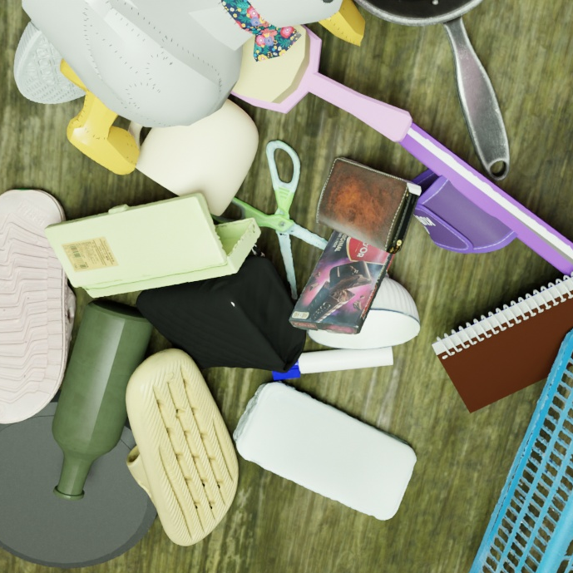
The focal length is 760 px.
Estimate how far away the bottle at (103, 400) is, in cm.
80.0
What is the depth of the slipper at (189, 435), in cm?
83.2
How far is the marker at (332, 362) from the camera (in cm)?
85.0
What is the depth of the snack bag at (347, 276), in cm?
75.1
